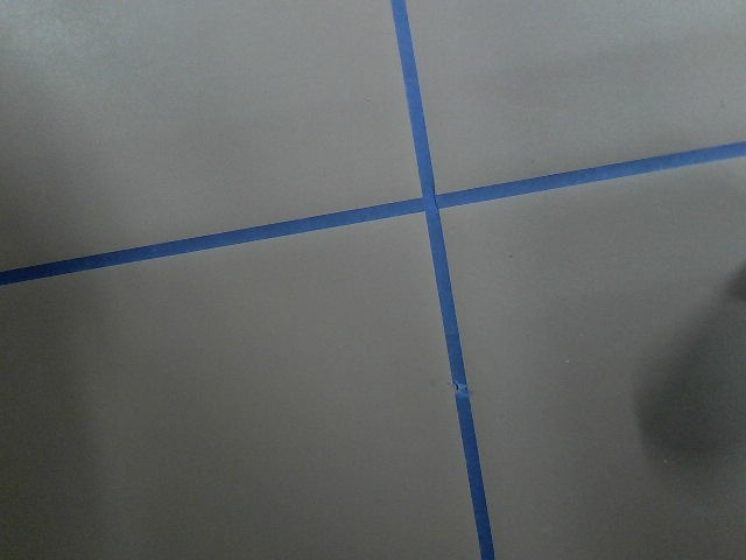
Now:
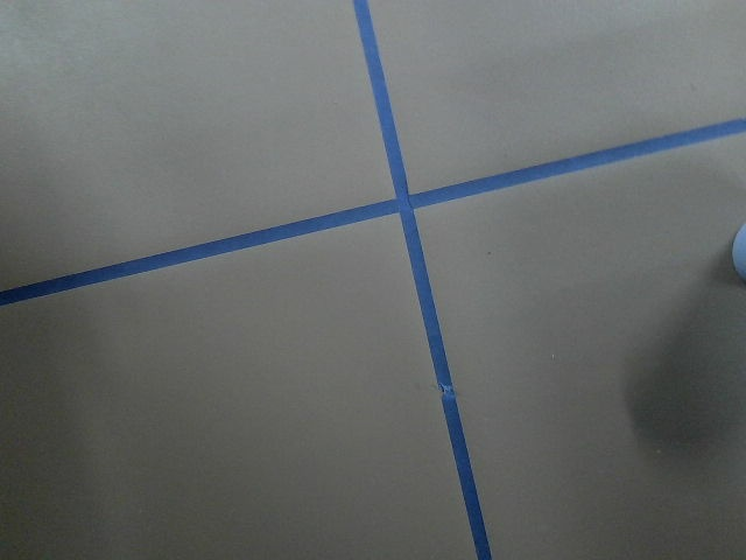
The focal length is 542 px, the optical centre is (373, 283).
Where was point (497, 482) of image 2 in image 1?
[504, 481]
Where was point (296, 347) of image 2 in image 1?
[316, 337]
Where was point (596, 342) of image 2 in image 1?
[610, 350]
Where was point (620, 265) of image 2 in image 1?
[639, 276]
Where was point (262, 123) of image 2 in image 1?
[295, 115]
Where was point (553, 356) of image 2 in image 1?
[567, 361]
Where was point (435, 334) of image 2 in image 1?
[452, 333]
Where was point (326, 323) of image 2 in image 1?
[347, 316]
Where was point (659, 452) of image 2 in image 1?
[665, 461]
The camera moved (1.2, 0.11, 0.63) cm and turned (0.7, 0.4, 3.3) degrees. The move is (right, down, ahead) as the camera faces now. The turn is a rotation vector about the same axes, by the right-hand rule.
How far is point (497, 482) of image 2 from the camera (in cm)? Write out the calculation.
In image 1: (504, 481)
Lens distortion: small
Corrected for the turn = (504, 481) rotated by (-0.7, -0.4, -3.3) degrees = (512, 480)
Parallax in x = 512 - 497 = 15 px
Pixels from centre = 512 - 373 = 139 px
Depth = (focal length * move right - pixels from centre * move ahead) / parallax = (542 * 1.2 - 139 * 0.63) / 15 = (650.4 - 87.57) / 15 = 562.83 / 15 = 37.5 cm
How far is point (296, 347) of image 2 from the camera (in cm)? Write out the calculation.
In image 1: (316, 337)
Lens distortion: small
Corrected for the turn = (316, 337) rotated by (-0.7, -0.4, -3.3) degrees = (315, 347)
Parallax in x = 315 - 296 = 19 px
Pixels from centre = 315 - 373 = -58 px
Depth = (focal length * move right - pixels from centre * move ahead) / parallax = (542 * 1.2 - (-58) * 0.63) / 19 = (650.4 - (-36.54)) / 19 = 686.94 / 19 = 36.2 cm
